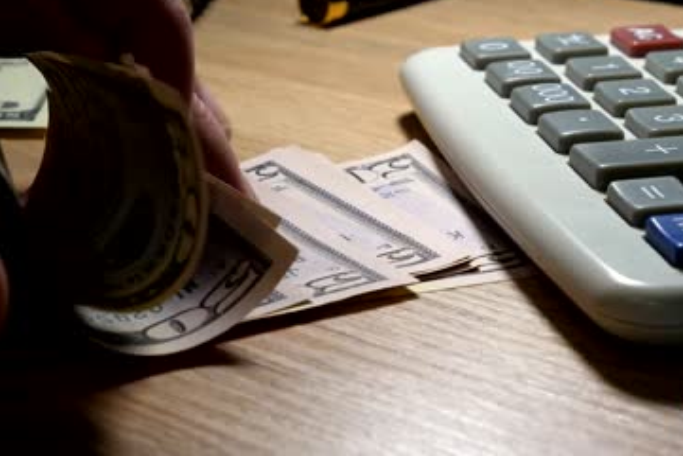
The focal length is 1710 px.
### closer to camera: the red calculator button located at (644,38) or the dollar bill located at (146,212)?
dollar bill

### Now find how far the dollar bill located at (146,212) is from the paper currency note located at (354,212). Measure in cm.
6.2

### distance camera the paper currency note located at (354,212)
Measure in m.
0.349

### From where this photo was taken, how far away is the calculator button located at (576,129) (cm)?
34.4

